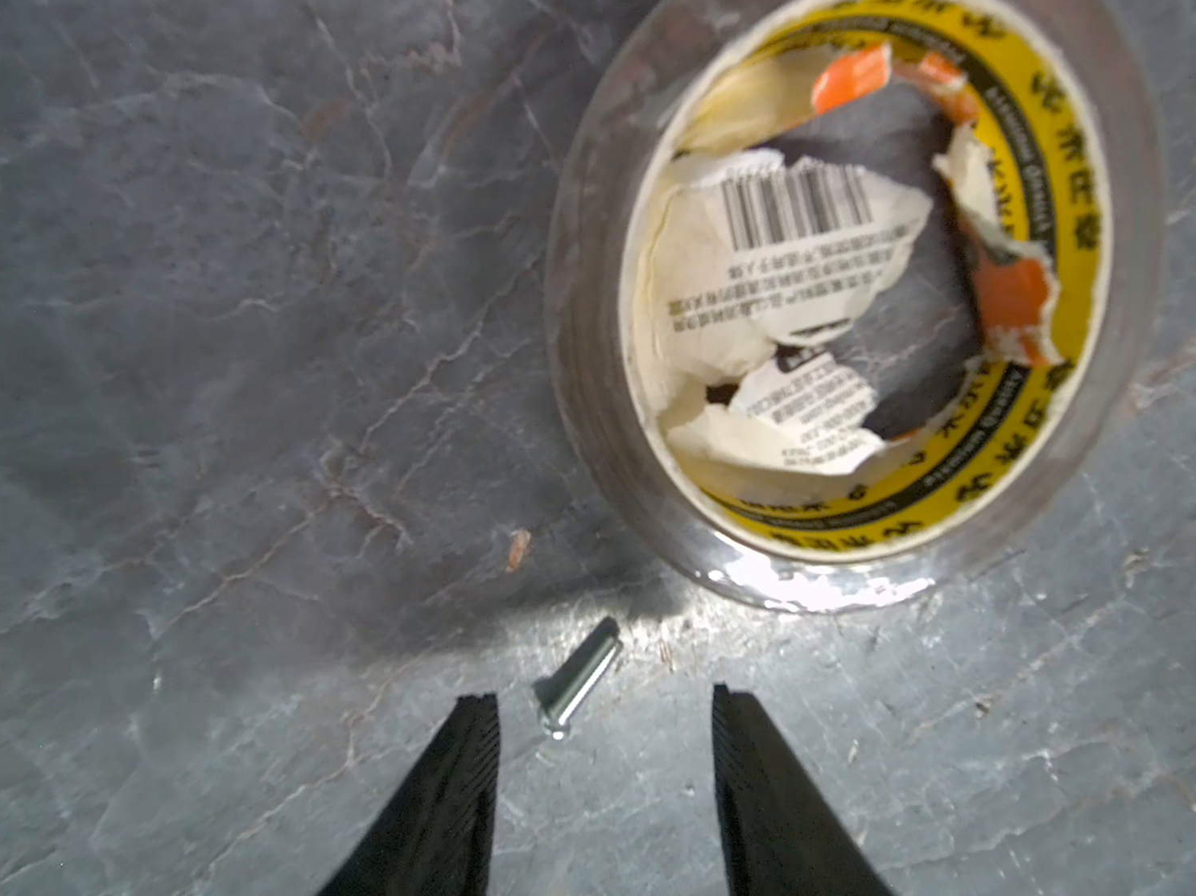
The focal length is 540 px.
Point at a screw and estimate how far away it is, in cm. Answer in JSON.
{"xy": [566, 688], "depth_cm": 11.3}
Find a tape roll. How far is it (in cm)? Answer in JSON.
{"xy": [872, 541], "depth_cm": 9.5}
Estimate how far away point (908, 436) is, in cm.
10.5
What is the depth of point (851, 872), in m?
0.058
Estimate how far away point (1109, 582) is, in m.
0.123
